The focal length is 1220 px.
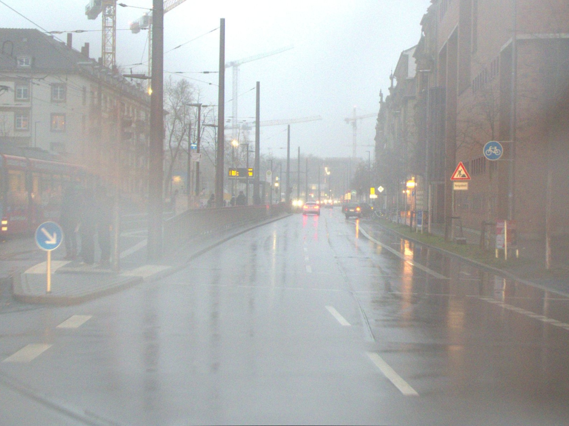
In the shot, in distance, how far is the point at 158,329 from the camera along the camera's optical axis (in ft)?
57.9

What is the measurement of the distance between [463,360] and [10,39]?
113 ft

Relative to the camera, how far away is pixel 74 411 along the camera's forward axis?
57.3 feet

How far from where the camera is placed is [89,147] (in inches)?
697

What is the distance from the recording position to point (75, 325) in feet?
57.8

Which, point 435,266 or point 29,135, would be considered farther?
point 435,266

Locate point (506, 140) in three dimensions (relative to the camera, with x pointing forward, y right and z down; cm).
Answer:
(3779, 690, -223)

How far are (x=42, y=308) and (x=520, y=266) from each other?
20753mm

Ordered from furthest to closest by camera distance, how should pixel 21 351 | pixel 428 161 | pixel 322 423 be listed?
1. pixel 428 161
2. pixel 21 351
3. pixel 322 423

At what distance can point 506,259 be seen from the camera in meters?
38.5

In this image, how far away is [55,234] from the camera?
17.7m

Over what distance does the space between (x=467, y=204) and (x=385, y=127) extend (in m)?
4.53

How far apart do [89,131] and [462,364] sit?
33515 millimetres

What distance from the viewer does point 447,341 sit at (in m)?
49.0

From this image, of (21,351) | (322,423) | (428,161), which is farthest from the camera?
(428,161)

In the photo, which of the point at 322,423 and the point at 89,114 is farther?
the point at 89,114

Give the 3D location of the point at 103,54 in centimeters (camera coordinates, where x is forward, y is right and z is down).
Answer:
(1754, -260, -227)

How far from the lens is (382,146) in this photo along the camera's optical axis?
49478 millimetres

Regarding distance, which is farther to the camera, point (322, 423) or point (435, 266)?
point (435, 266)

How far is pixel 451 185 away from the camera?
1937 inches

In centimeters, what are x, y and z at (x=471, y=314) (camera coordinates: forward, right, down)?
(4908, 751, 406)

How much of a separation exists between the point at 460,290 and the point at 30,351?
33.5 metres

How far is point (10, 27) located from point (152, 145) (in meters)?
2.60
